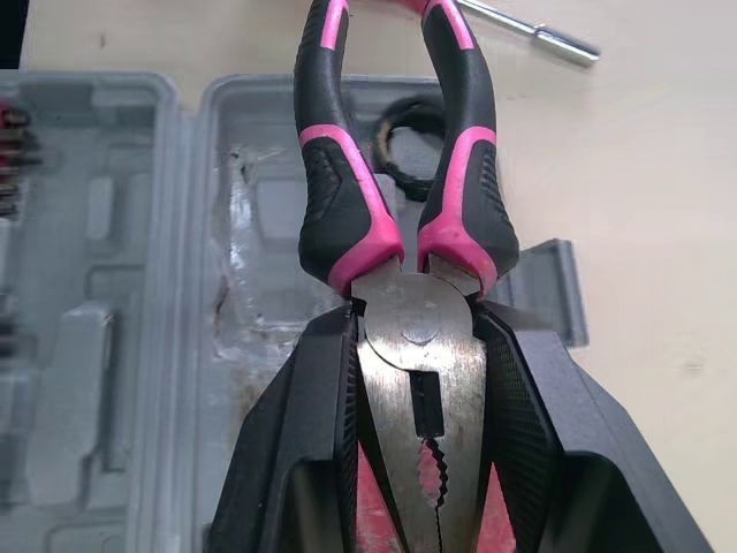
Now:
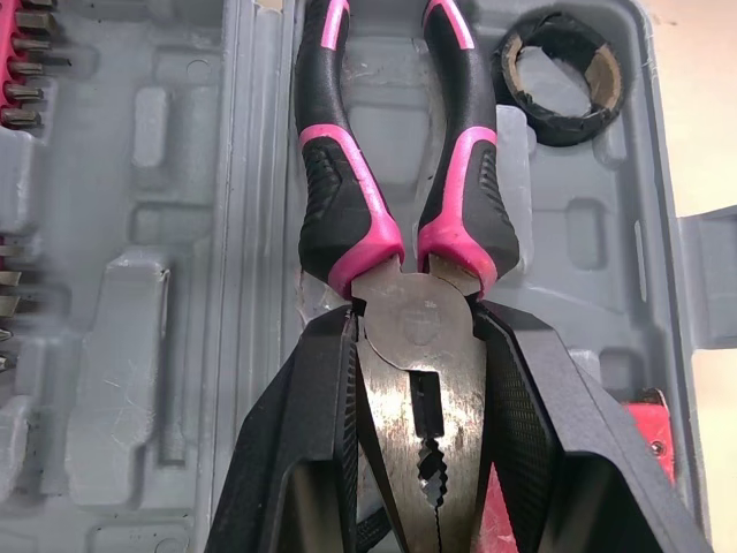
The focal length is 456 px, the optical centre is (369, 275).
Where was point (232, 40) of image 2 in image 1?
[161, 140]
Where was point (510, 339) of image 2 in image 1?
on the gripper
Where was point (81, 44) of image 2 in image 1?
[49, 147]
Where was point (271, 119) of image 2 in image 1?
[193, 196]
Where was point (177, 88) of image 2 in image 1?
[124, 175]
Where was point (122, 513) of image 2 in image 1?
[74, 515]
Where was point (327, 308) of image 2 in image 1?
[237, 340]
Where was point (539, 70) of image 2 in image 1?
[407, 145]
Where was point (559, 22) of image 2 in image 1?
[418, 108]
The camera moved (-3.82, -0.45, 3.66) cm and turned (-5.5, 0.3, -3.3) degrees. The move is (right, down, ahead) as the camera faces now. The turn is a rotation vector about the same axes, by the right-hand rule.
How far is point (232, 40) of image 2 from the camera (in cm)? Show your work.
Same point in image 1: (161, 140)
Lens distortion: small
Corrected for the turn = (161, 140) rotated by (5.5, -0.3, 3.3) degrees = (160, 78)
Shift in x = 160 - 232 = -72 px
Pixels from centre = 160 - 369 = -209 px
Depth = (focal length × move right - pixels from centre × move ahead) / shift = (456 × (-3.82) - (-209) × 3.66) / (-72) = (-1741.92 - (-764.94)) / (-72) = -976.98 / (-72) = 13.6 cm
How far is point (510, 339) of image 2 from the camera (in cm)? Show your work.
Same point in image 1: it moves with the camera, so can't triangulate
Depth ≈ 7.4 cm
